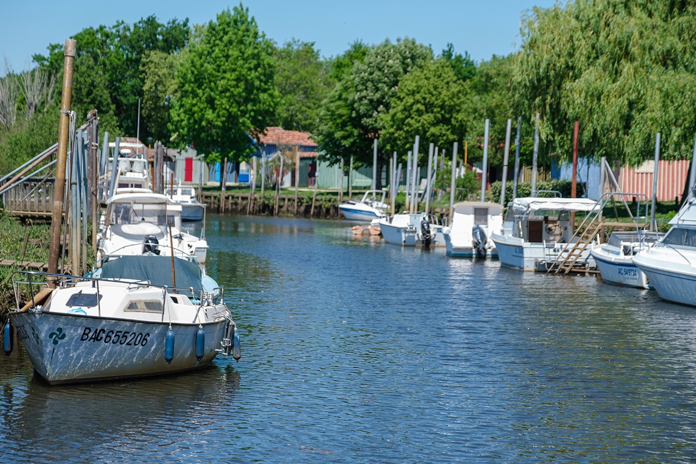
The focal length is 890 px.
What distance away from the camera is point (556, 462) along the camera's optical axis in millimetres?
12833

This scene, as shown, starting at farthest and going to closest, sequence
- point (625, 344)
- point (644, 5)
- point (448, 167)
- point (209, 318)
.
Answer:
point (448, 167)
point (644, 5)
point (625, 344)
point (209, 318)

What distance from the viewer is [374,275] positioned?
115 feet

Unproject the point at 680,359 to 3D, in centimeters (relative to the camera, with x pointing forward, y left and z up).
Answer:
(1976, -737, -282)

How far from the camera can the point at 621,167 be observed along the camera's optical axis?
141 feet

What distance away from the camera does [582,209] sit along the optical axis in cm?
3621

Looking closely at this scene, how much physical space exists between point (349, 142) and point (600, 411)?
65.4 meters

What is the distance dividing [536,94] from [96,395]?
33.5m

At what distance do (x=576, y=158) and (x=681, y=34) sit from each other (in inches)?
271

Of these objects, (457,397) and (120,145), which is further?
(120,145)

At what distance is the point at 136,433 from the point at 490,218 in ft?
106

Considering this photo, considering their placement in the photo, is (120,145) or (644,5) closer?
(644,5)

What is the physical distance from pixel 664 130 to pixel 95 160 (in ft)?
78.5

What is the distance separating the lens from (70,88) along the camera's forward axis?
693 inches

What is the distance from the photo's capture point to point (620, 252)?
3239cm

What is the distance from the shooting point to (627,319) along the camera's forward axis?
2517 cm

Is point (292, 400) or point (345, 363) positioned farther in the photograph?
point (345, 363)

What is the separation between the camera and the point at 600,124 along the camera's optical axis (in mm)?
39668

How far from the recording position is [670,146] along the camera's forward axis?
37.9m

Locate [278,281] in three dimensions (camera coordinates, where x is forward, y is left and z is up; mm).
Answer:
(32122, 2503, -1793)

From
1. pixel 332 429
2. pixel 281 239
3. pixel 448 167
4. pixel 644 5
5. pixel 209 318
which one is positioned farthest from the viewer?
pixel 448 167

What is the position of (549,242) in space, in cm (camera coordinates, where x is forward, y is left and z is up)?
(3794, -856, -47)

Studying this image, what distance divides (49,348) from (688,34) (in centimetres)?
3225
